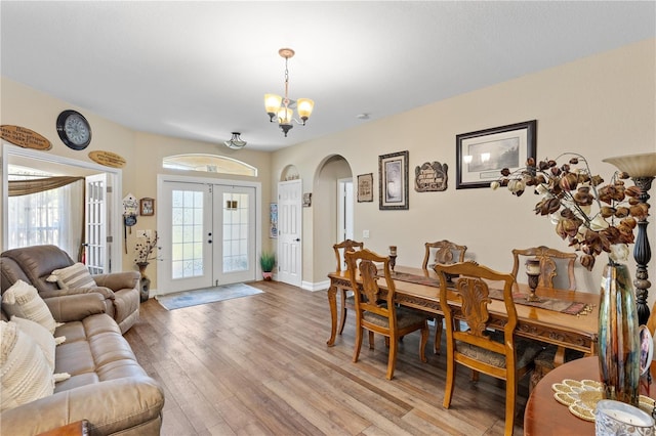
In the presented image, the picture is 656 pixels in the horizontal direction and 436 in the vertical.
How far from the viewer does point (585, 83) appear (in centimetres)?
278

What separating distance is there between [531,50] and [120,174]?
5348mm

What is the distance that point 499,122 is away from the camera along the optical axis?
333 cm

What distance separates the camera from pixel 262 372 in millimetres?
2783

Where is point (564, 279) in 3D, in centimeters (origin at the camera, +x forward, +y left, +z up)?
(291, -216, -57)

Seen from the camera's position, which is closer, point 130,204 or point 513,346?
point 513,346

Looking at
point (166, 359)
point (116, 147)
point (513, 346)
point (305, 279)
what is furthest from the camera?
point (305, 279)

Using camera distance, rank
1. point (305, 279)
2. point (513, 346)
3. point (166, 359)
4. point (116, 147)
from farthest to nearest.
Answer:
point (305, 279)
point (116, 147)
point (166, 359)
point (513, 346)

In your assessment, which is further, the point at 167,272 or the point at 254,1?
the point at 167,272

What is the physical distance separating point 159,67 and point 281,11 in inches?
57.0

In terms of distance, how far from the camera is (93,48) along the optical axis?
2588 mm

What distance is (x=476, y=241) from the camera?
351 cm

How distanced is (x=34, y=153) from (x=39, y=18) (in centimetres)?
181

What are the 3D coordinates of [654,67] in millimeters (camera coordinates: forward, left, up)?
(2467, -2533, 1173)

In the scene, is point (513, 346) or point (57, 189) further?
point (57, 189)

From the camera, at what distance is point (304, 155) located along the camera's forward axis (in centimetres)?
588

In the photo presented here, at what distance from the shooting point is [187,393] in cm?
245

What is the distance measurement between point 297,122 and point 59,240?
159 inches

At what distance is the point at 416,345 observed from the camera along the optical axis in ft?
11.0

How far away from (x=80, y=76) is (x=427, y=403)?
425cm

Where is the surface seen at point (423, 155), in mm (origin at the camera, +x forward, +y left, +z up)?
(4004, -1207, 794)

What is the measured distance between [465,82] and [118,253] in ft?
17.1

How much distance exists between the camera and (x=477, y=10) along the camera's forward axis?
213cm
